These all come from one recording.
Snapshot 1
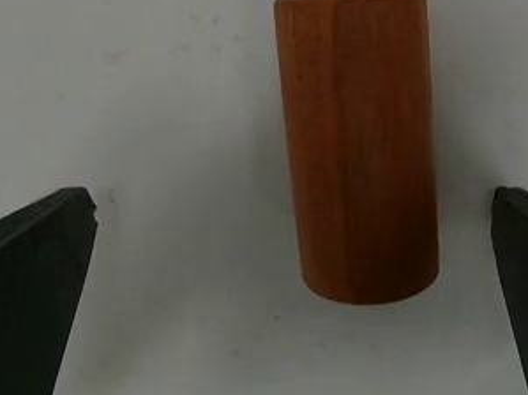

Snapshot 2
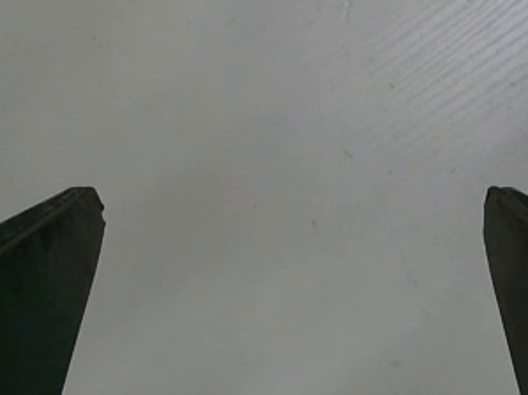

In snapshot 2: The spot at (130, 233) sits 32.6 centimetres from the camera.
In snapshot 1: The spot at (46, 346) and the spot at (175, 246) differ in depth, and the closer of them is the spot at (46, 346).
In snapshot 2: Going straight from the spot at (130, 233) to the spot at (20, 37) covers 11.2 centimetres.
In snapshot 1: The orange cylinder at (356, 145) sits 12.1 centimetres from the camera.
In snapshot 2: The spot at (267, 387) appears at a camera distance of 31.1 centimetres.
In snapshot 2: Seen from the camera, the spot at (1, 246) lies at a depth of 11.2 centimetres.
